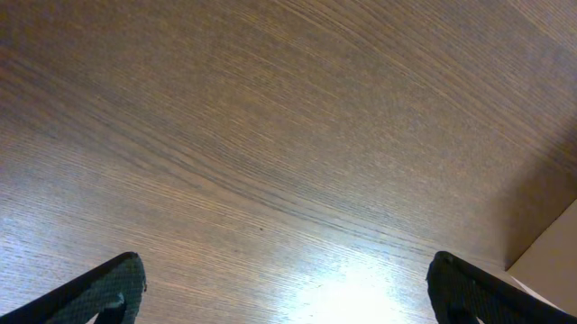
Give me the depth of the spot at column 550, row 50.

~29.7 cm.

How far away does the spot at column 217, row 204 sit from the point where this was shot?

~26.6 cm.

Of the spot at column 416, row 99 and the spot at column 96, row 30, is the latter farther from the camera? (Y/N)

N.

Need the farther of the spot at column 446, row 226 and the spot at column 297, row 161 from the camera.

The spot at column 446, row 226.

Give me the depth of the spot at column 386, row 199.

~30.2 cm.

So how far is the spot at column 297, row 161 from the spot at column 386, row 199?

~10.5 cm.

